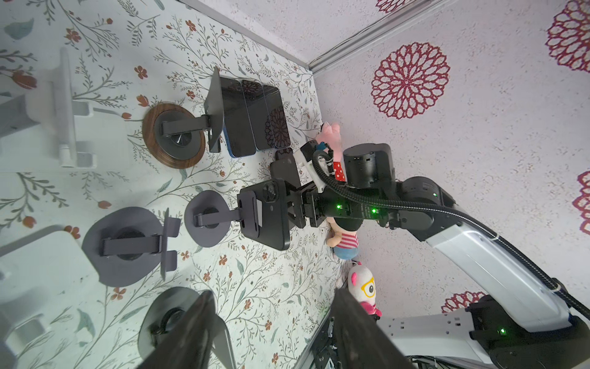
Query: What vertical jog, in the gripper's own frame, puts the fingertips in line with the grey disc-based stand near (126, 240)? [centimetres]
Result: Down 6.4 cm.
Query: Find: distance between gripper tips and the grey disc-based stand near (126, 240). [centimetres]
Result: About 20.6 cm.
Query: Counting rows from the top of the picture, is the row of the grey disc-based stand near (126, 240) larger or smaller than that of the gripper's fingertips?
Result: Smaller.
